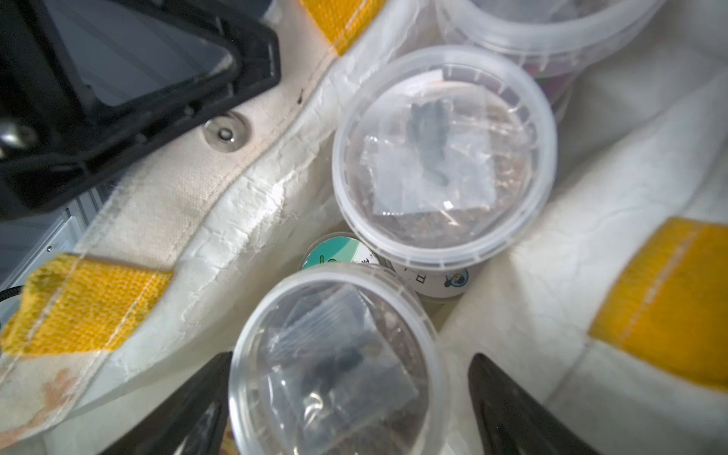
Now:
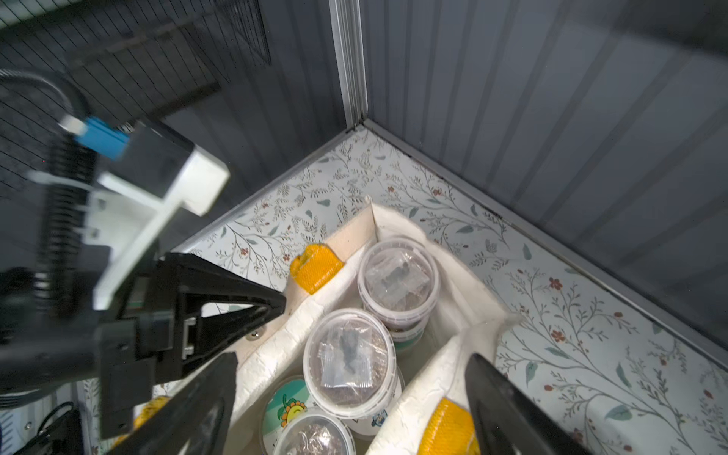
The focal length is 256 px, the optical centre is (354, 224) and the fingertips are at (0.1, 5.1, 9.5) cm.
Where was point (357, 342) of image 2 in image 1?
[447, 125]
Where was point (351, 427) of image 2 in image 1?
[417, 290]
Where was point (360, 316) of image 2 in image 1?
[450, 72]
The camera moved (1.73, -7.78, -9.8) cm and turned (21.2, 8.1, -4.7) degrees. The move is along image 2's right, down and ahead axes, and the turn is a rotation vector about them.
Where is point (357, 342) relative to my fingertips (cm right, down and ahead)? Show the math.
In image 1: (447, 125)
Lens distortion: small, but non-square pixels can throw off triangulation
Depth ≈ 19.2 cm
Right of the camera ≈ 0.2 cm
Down from the camera ≈ 8.3 cm
Offset = (right, down, depth) - fingertips = (0.2, 8.3, 19.2) - (0.1, 5.1, 9.5) = (0.1, 3.2, 9.7) cm
Between the fingers? no
